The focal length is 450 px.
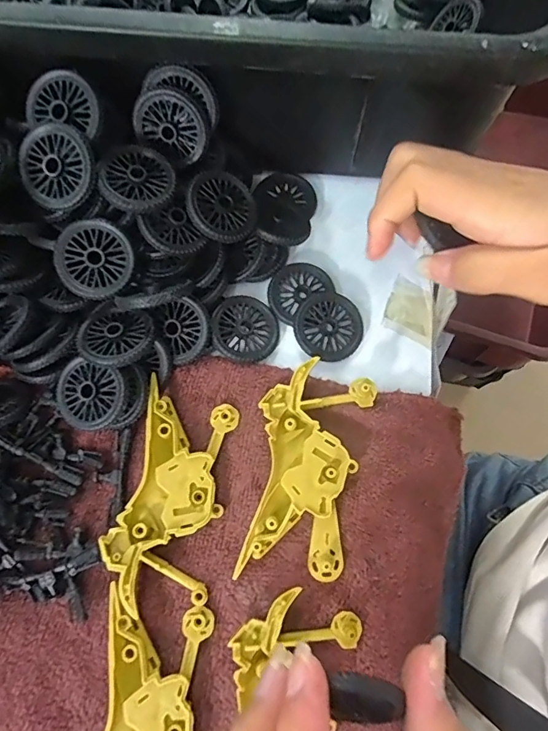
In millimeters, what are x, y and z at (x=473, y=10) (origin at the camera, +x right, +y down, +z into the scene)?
(124, -220, 282)

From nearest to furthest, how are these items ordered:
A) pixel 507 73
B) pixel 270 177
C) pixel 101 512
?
pixel 507 73
pixel 101 512
pixel 270 177

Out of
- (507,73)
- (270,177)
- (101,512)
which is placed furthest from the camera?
(270,177)

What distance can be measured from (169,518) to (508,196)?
0.674ft

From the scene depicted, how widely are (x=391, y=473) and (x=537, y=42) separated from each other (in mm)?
197

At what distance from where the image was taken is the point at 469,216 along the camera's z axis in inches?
7.53

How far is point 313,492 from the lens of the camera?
22.0cm

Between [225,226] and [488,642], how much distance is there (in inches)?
12.37

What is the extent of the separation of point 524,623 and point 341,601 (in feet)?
0.570

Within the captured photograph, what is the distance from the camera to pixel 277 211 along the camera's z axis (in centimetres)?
26.3

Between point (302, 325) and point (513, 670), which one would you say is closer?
point (302, 325)

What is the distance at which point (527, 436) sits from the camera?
107.1 centimetres

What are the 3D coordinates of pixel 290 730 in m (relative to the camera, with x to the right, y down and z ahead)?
(0.005, 0.100, 0.125)

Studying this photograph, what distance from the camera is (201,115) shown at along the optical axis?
8.88 inches

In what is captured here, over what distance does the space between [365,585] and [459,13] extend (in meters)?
0.340

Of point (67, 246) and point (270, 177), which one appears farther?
point (270, 177)

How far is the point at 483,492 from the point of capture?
1.285 ft

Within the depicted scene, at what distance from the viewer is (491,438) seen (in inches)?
42.74

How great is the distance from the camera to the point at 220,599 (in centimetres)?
21.5

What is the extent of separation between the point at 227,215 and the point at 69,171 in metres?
0.077

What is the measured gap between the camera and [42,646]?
0.678 ft

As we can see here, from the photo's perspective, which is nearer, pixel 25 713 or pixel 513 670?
pixel 25 713

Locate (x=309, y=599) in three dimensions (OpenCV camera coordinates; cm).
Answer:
(1.7, 11.0, 21.4)
